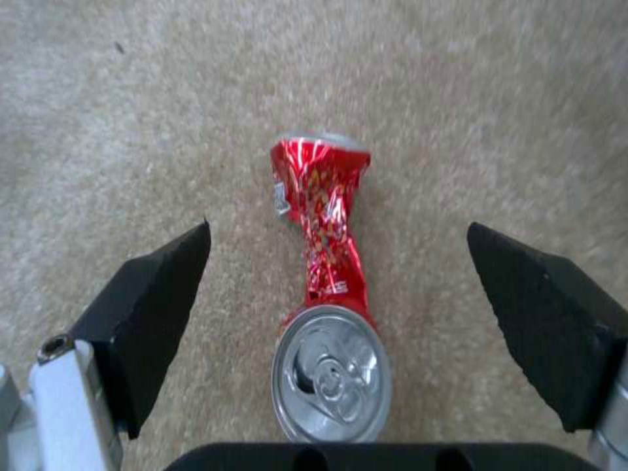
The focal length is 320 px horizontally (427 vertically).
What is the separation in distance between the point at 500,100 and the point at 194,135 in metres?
0.217

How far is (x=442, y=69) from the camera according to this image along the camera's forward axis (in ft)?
0.746

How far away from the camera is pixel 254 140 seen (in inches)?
8.83

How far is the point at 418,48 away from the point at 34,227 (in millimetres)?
282

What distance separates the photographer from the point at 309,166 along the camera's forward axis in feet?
0.578

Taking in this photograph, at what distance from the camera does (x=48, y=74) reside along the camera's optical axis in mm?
241

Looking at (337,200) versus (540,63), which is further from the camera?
(540,63)

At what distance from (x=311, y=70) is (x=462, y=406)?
0.630 feet

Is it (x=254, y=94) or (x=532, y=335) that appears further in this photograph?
(x=254, y=94)

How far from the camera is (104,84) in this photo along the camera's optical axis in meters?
0.240

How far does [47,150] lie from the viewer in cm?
22.3

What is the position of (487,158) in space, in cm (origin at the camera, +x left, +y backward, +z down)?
(-11.4, -20.9, -3.8)

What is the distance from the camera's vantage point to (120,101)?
0.237 meters

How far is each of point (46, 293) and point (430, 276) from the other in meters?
0.237

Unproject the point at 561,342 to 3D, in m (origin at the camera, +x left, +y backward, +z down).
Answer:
(-0.063, -0.080, 0.021)

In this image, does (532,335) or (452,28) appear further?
(452,28)

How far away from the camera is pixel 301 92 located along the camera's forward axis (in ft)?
0.761
